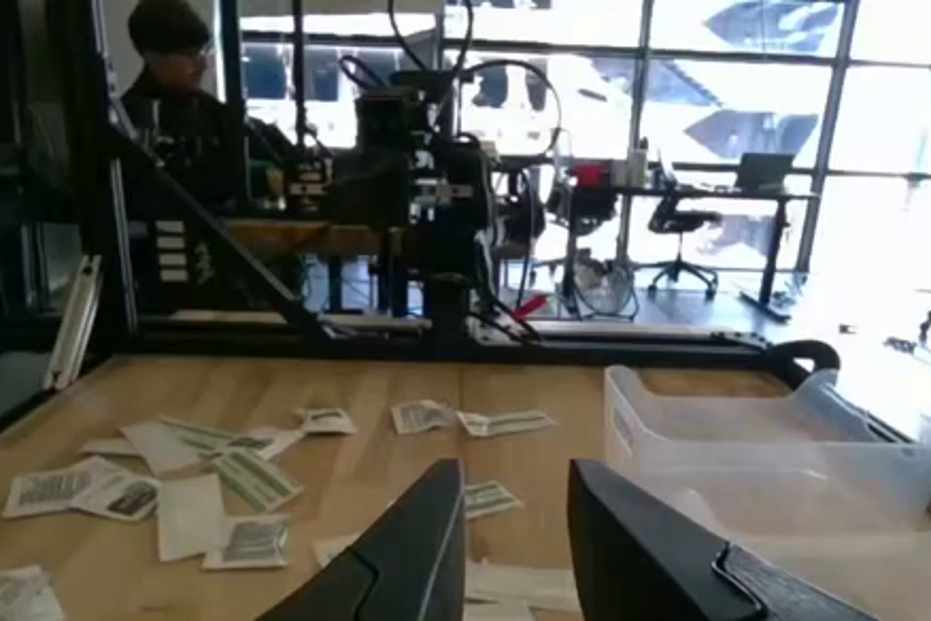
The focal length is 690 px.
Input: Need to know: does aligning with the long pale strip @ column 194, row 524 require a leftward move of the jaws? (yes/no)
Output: Yes.
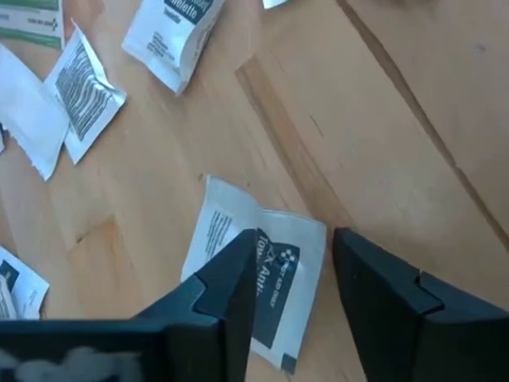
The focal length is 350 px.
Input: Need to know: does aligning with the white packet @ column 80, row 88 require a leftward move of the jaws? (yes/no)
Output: Yes.
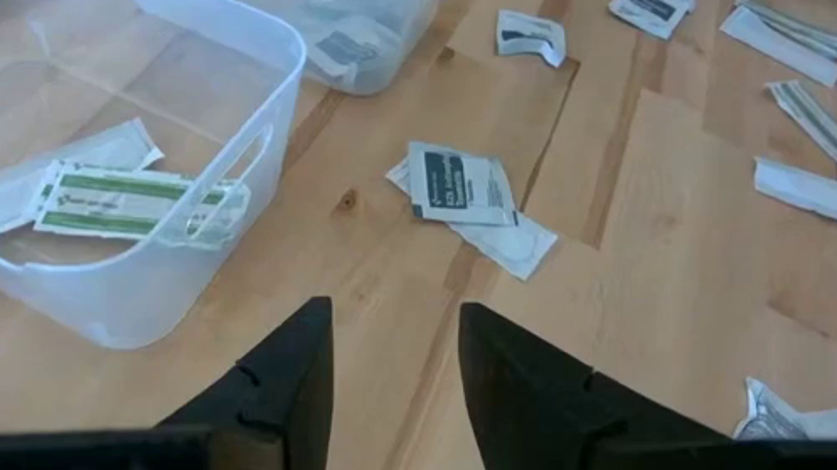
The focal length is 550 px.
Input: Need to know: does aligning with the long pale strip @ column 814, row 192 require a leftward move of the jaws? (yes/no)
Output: No.
